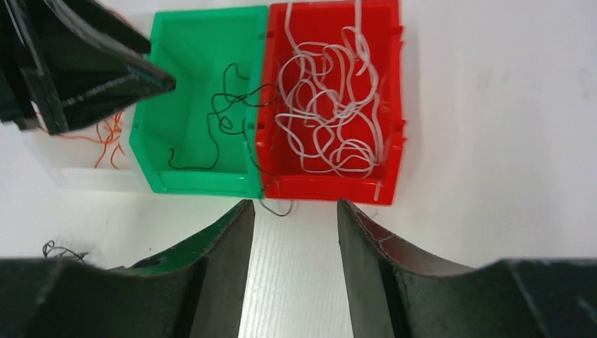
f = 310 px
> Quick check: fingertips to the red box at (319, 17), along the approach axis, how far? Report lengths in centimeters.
21.0 centimeters
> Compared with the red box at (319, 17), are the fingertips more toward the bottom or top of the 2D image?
bottom
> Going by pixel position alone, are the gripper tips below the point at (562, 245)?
no
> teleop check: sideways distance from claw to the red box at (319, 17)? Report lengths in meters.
right: 0.023 meters
